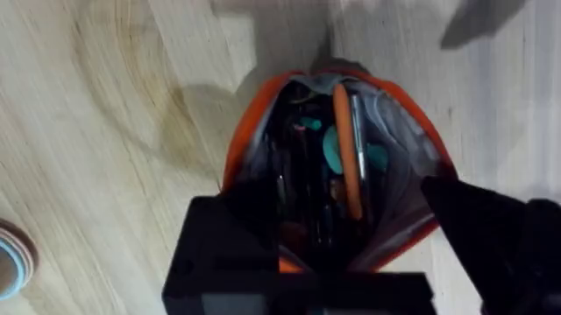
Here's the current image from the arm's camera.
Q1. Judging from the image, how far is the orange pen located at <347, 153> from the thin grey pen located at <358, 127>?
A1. That's roughly 0.021 metres.

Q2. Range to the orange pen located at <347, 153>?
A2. About 0.230 metres from the camera.

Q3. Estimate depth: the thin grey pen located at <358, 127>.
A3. It's roughly 0.230 metres from the lens.

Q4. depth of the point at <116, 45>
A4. It's about 0.242 metres away.

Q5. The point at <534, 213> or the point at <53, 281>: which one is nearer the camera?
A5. That's the point at <534, 213>.

